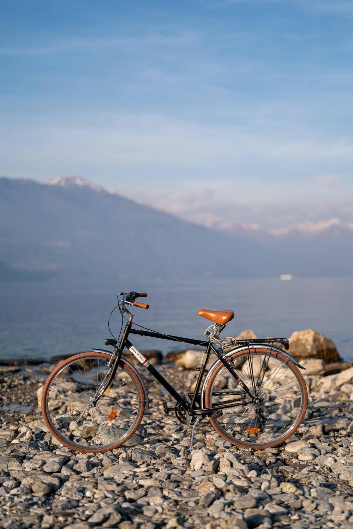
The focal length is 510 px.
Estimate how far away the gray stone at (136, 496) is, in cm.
444.1
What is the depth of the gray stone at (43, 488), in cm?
453.1
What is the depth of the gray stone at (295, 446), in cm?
584.4
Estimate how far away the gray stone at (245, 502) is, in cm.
418.8
